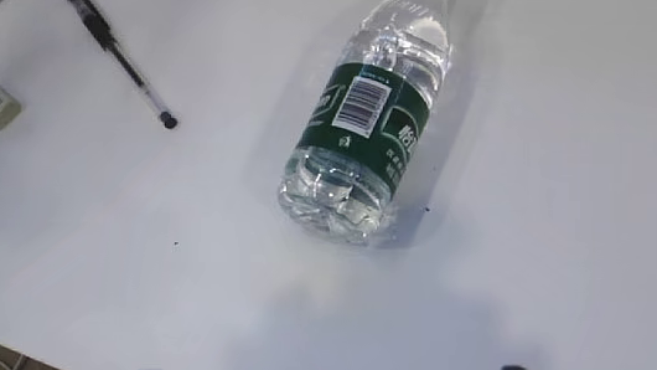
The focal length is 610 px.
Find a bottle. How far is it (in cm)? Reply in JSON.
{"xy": [347, 163], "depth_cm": 30.9}
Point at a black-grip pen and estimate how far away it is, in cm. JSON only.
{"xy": [88, 11], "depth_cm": 43.8}
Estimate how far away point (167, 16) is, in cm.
43.5
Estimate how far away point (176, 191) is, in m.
0.386
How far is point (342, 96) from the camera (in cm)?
32.1
